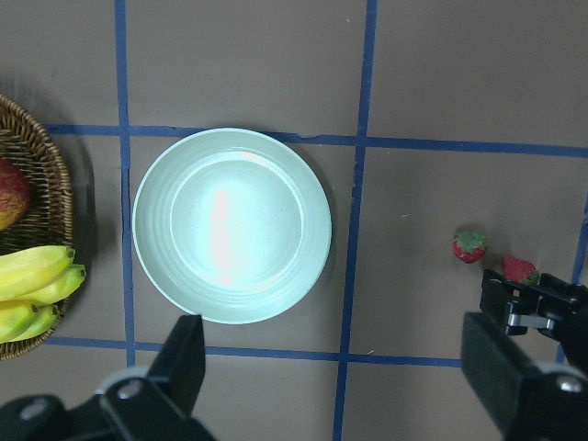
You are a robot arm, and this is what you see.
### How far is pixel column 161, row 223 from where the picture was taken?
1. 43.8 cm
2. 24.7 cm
1. 43.8 cm

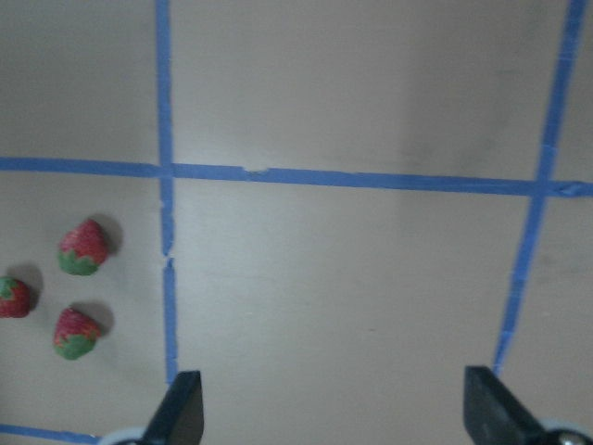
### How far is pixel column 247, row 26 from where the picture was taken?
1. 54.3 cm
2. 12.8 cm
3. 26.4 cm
3. 26.4 cm

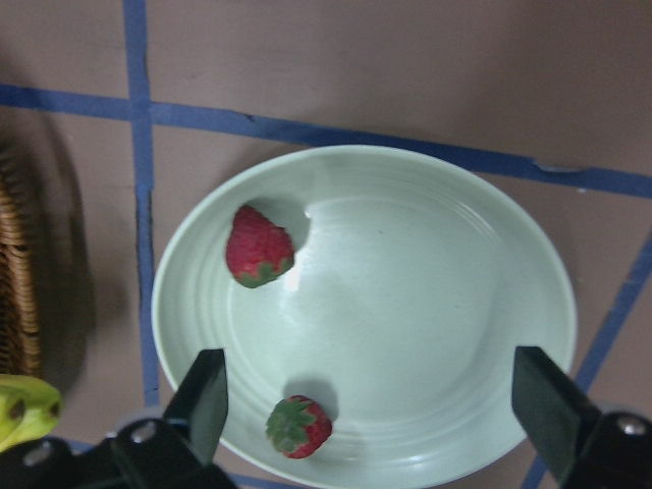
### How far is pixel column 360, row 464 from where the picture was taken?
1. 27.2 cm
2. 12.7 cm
1. 27.2 cm

